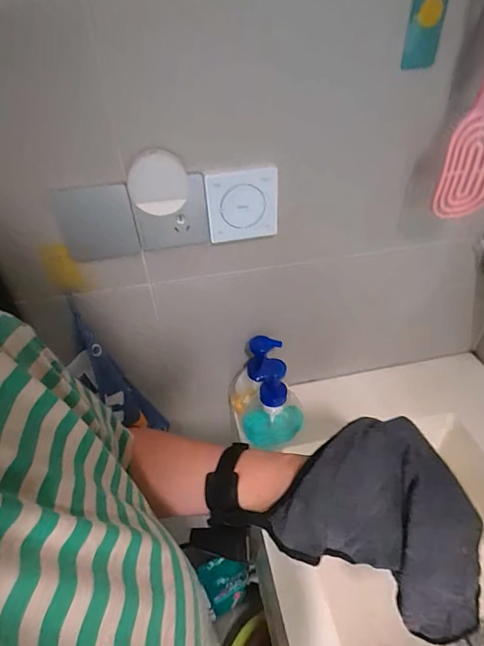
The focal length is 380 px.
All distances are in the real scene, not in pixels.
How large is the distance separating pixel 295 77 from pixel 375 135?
0.916 ft

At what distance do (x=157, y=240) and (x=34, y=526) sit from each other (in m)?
0.35

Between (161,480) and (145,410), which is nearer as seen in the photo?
(161,480)

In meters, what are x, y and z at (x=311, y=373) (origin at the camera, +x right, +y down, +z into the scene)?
(0.135, 0.098, 0.739)

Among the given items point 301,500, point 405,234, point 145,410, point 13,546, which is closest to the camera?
point 13,546

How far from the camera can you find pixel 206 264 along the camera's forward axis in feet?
1.72

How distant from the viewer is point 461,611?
371 millimetres

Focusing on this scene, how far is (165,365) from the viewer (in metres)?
0.65

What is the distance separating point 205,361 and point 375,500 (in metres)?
0.36

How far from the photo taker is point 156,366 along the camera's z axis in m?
0.65

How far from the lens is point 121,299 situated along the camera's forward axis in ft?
1.77

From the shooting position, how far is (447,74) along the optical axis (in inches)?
18.80

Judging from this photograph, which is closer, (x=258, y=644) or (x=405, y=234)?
(x=405, y=234)

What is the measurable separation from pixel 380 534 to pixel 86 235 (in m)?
0.48

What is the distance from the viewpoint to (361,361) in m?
0.76

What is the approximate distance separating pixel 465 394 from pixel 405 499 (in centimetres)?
46.5

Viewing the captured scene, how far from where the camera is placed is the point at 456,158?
1.423 ft

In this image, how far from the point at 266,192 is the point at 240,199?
0.04 meters

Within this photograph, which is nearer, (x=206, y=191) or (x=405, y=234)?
(x=206, y=191)

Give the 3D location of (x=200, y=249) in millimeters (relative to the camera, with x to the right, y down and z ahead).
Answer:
(-55, -97, 502)

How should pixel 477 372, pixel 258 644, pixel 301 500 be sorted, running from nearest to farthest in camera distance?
pixel 301 500 → pixel 477 372 → pixel 258 644

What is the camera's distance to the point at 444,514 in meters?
0.36

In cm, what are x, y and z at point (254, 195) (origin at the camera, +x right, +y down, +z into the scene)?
(1.5, -15.7, 47.1)
